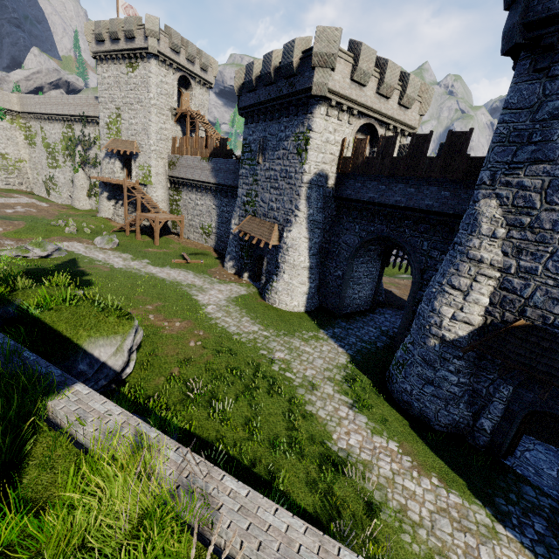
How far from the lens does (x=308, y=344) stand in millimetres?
16438

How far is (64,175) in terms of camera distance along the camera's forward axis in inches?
1858

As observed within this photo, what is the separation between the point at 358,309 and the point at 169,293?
1458 centimetres

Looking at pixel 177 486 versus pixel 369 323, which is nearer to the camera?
pixel 177 486

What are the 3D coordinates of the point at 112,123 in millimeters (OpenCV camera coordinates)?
(-21469, -20012, 35875)

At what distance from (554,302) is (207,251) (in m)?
29.4

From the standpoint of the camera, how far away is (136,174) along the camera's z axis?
3600 centimetres

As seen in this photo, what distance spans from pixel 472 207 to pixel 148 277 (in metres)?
22.1

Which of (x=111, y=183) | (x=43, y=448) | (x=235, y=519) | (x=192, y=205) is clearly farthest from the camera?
(x=111, y=183)

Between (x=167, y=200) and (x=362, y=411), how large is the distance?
114ft

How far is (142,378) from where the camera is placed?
38.9ft

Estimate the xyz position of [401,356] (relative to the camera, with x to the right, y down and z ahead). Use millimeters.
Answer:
(5698, 3615, 13070)

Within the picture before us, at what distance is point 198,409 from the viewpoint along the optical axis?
35.2ft

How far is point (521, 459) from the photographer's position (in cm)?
1061

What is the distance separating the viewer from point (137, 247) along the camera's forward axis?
30.3 m

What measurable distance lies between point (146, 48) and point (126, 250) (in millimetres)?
22395

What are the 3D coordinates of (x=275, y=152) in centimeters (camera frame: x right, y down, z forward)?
(-29, -948, 2086)

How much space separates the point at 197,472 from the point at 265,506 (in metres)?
0.94

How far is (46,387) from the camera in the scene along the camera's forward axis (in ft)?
13.8

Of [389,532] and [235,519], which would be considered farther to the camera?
[389,532]

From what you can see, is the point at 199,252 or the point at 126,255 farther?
the point at 199,252

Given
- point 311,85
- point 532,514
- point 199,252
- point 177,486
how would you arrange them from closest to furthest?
point 177,486 → point 532,514 → point 311,85 → point 199,252

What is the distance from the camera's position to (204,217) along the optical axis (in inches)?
1335
